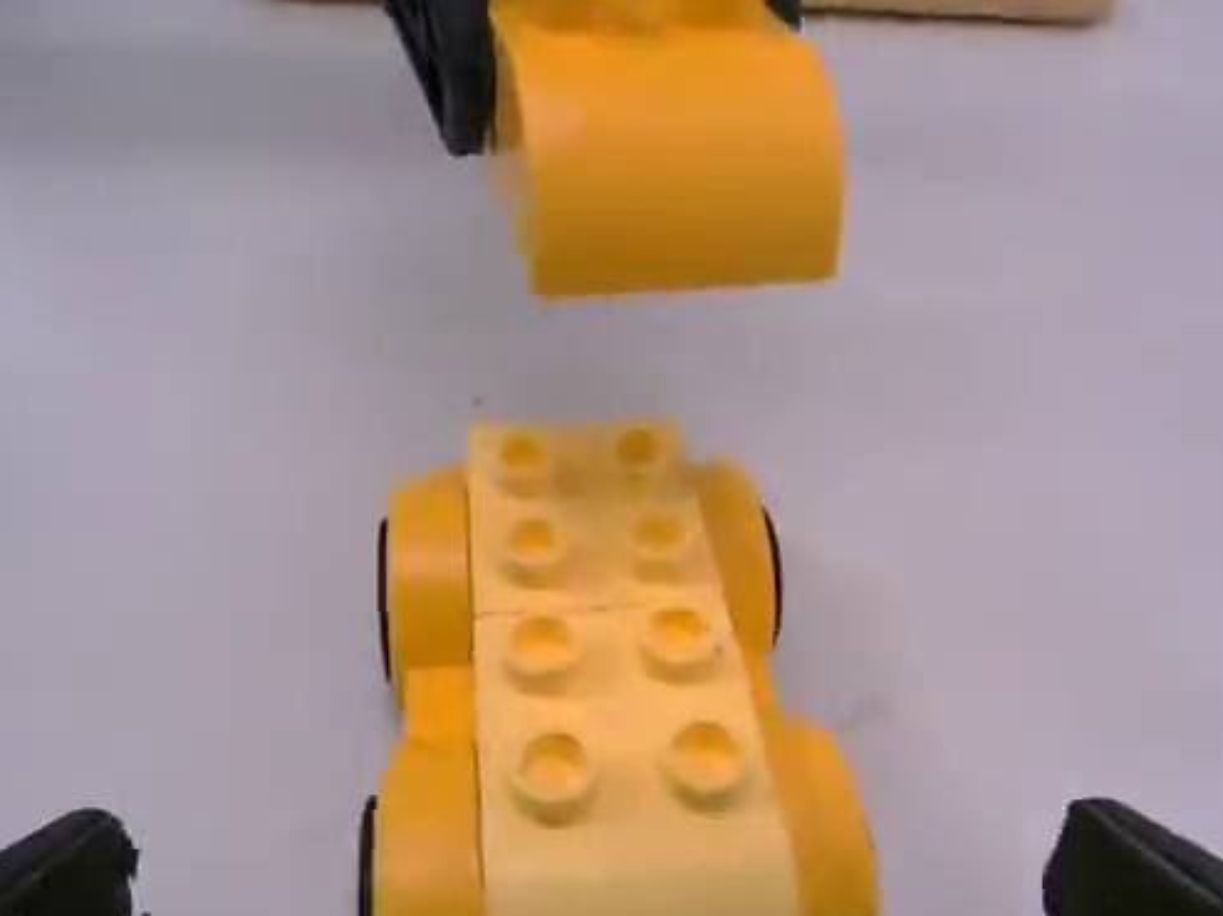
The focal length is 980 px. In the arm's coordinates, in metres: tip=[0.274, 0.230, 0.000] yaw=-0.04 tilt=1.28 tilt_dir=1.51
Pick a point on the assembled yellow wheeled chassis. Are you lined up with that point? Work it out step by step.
Assembled yellow wheeled chassis: at (625, 815)
Where the gripper would land if lowered vertically: (595, 867)
Gap right in the image ≈ 0.003 m
Gap up in the image ≈ 0.006 m
Image right, in the arm's axes = (cos(yaw), sin(yaw)) = (cos(-0.04), sin(-0.04)) = (0.999, -0.040)
Image up, in the arm's axes = (-sin(yaw), cos(yaw)) = (0.040, 0.999)
Move = gap right · image right + gap up · image up = 0.003 · (0.999, -0.040) + 0.006 · (0.040, 0.999) = (0.003, 0.006) m
Goal = tip + move = (0.274, 0.230) + (0.003, 0.006) = (0.277, 0.236) m
Distance to move = √(0.003² + 0.006²) = 0.007 m
Lined up (within 0.02 m)? 0.007 < 0.02, so yes
